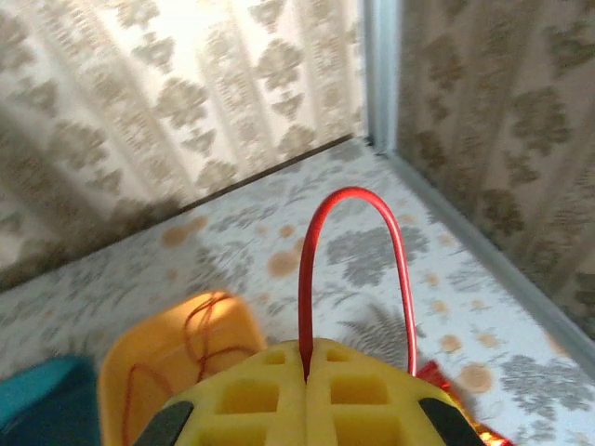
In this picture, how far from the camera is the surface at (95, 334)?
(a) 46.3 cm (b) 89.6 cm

(a)

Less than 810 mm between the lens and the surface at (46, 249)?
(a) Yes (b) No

(a)

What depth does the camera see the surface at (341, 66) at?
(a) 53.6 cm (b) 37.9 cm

(a)

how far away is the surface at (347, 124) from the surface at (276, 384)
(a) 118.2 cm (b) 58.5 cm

(b)

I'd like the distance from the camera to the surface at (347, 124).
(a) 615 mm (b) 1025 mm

(a)

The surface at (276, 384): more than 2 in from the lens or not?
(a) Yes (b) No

(a)

